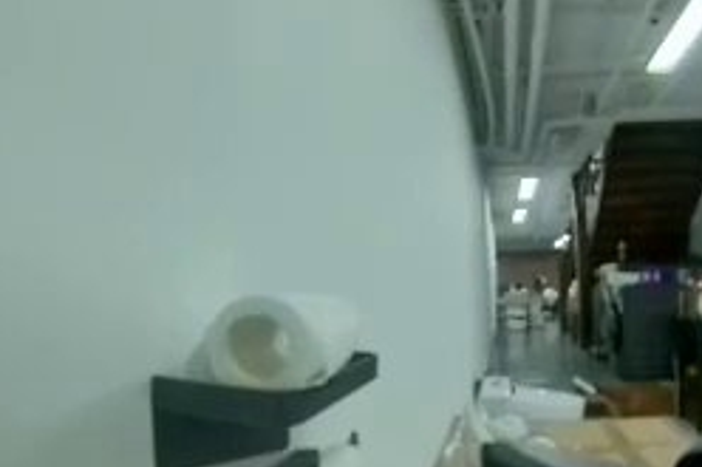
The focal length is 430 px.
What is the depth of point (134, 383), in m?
0.216
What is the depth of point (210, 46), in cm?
29.2
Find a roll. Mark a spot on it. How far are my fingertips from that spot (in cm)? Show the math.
Where the fingertips would meet: at (409, 438), depth ~ 11.0 cm
Roll: at (275, 343), depth ~ 22.5 cm
Ahead = object depth - fingertip depth = 22.5 - 11.0 = 11.5 cm
Right of the fingertips ~ -6.5 cm
Down from the fingertips ~ 0.2 cm
Distance = sqrt(ahead**2 + right**2 + down**2) = sqrt(11.5**2 + (-6.5)**2 + 0.2**2) = 13.2 cm
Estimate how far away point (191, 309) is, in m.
0.268
